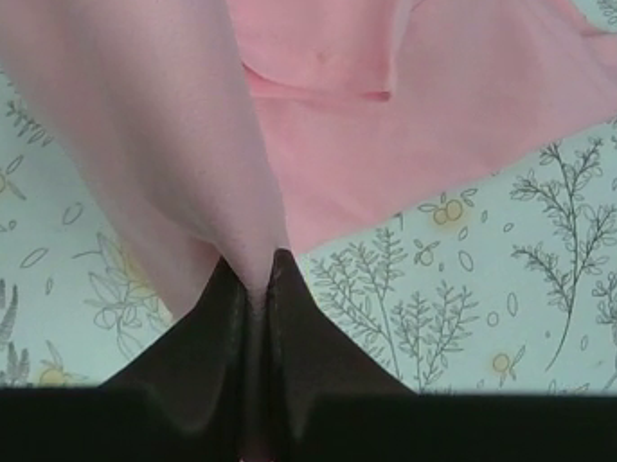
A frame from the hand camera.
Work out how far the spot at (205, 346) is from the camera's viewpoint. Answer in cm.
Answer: Looks like 9.4 centimetres.
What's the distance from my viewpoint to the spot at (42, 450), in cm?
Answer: Its depth is about 3.2 centimetres.
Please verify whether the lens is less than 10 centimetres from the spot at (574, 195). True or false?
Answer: false
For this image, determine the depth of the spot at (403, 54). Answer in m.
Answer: It's 0.286 metres away.
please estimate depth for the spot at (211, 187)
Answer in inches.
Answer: 4.9 inches, roughly.
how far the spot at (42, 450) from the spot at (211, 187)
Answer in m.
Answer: Approximately 0.094 metres.
